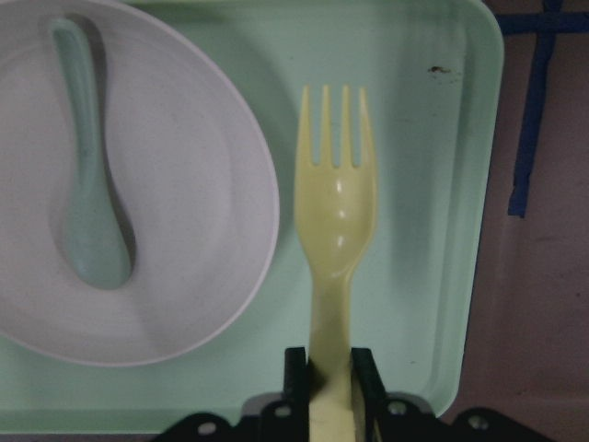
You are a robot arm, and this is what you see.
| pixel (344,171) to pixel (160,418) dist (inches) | 9 |
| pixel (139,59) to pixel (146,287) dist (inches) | 5 |
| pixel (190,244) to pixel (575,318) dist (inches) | 10 |
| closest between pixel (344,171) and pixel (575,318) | pixel (344,171) |
